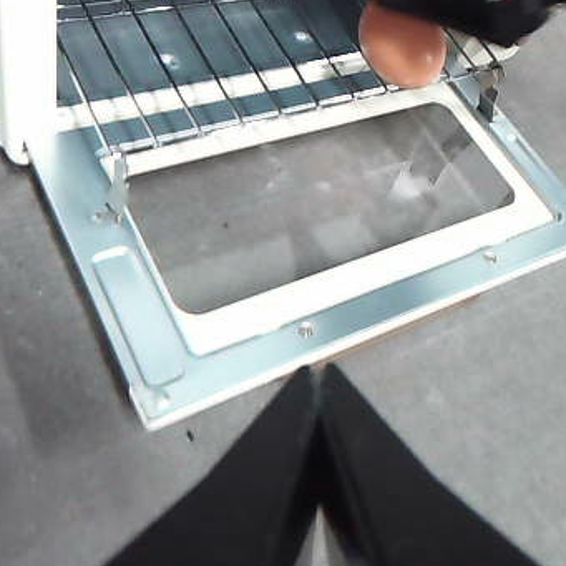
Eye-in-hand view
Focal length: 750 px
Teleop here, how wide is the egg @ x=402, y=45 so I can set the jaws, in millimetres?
around 51 mm
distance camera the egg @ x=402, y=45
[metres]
around 0.42 m
